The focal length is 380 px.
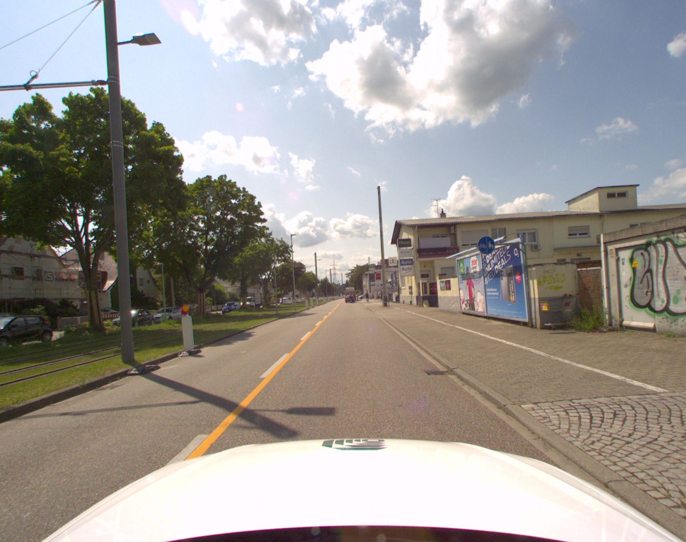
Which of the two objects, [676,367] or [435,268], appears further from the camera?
[435,268]

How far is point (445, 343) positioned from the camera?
1061 centimetres

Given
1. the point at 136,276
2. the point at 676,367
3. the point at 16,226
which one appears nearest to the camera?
the point at 676,367

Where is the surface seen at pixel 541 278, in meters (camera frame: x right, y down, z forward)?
(6.36, 0.25, 12.16)

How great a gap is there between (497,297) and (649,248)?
6.27 m

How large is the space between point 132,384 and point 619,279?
1232 centimetres

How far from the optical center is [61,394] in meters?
6.84

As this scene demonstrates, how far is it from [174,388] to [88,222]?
73.6 feet

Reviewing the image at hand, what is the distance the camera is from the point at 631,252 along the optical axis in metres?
9.90

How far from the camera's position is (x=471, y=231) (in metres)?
34.3

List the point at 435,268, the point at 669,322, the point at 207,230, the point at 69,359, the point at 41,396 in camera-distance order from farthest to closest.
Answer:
the point at 207,230
the point at 435,268
the point at 69,359
the point at 669,322
the point at 41,396

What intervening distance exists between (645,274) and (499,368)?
5.48 m

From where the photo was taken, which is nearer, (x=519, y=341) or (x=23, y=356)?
(x=519, y=341)

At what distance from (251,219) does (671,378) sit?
36314 millimetres

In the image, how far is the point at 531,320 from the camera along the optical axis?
12.5m

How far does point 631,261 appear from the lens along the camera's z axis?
996 cm

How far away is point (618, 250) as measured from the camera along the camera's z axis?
10.3 m

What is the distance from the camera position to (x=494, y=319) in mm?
15797

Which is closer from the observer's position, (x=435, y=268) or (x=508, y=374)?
(x=508, y=374)

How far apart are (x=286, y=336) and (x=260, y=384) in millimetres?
8109

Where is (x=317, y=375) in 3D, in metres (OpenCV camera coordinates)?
(-0.48, 1.98, 7.18)

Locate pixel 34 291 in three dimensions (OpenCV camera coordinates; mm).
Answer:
(-28317, 1875, 35446)

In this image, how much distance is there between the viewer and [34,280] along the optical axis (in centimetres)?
3524
